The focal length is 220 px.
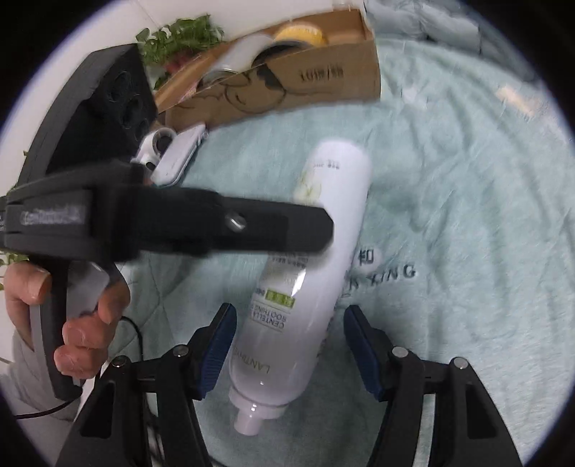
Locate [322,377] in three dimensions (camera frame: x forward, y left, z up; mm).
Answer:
(100, -17, -70)

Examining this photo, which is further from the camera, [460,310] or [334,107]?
[334,107]

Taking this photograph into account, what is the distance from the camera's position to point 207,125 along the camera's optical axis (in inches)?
9.69

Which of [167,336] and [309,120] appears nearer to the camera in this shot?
[167,336]

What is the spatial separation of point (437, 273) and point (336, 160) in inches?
3.16

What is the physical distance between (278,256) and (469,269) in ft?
0.340

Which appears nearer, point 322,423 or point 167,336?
point 322,423

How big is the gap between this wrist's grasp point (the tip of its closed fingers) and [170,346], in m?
0.103

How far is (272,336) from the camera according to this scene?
8.6cm

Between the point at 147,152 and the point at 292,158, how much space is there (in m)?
0.214

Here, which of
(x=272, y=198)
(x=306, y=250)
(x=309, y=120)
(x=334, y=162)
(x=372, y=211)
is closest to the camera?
(x=306, y=250)

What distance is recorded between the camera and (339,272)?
96mm

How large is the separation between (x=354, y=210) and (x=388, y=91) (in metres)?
0.176

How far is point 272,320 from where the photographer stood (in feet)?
0.289

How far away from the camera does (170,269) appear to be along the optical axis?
17.2 centimetres

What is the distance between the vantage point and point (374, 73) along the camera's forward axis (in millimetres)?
143

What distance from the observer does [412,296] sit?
96 mm

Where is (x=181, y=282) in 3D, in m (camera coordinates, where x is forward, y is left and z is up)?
(0.161, 0.088, -0.030)

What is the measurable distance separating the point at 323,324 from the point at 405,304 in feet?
0.141

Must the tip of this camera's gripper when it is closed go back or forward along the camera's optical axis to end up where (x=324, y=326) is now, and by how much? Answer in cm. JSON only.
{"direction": "back", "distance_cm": 3.8}

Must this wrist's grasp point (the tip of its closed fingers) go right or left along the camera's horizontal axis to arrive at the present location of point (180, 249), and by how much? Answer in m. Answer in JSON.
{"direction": "left", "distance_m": 0.032}

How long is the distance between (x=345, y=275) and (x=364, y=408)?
7.2 cm

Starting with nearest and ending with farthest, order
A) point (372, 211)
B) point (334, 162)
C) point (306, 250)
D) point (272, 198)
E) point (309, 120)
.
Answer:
point (306, 250), point (334, 162), point (372, 211), point (272, 198), point (309, 120)

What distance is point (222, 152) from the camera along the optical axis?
0.733ft

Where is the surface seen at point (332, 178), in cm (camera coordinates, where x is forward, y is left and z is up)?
(10.5, -2.1, 3.3)

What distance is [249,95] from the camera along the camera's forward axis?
193 millimetres

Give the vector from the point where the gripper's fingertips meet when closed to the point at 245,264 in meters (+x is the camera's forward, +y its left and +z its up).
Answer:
(0.019, 0.032, 0.023)
